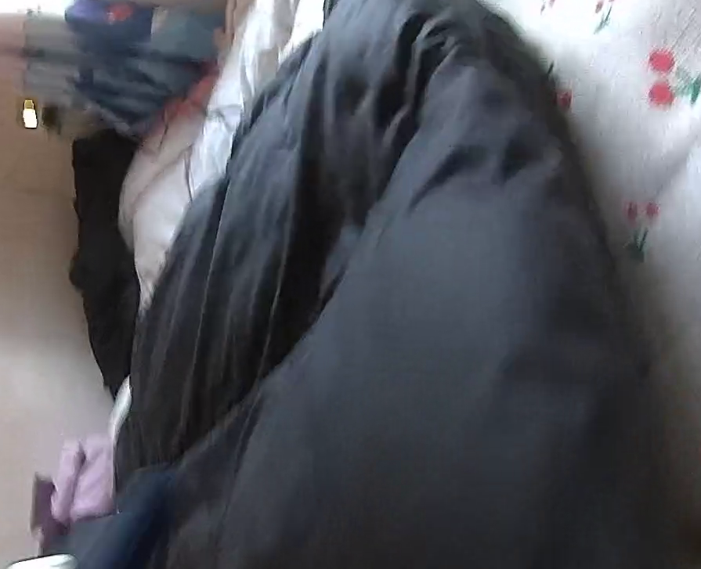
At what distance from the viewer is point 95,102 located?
100.5cm

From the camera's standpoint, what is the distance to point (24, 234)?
47.14 inches

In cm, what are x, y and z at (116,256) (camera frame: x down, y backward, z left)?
(-7.8, -102.6, 54.0)

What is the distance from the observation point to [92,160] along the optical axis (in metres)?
1.102

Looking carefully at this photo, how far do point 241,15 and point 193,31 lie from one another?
4.97 inches

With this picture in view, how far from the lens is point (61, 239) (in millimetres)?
1245

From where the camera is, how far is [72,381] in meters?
1.058

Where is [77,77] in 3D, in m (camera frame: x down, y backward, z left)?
(-0.516, -0.940, 0.634)

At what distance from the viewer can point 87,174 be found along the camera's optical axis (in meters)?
1.091

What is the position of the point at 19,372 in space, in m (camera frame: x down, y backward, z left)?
(0.198, -0.998, 0.838)

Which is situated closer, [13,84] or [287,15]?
[287,15]

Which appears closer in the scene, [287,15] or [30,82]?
[287,15]

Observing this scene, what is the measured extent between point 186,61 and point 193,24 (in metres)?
0.096

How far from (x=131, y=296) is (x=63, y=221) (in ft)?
1.648

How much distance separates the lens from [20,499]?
32.79 inches

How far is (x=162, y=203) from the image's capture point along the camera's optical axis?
3.128ft

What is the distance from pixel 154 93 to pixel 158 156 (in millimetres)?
173

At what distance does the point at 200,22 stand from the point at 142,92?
9.21 inches

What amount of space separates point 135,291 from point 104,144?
431 millimetres

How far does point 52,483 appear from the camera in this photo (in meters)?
0.681
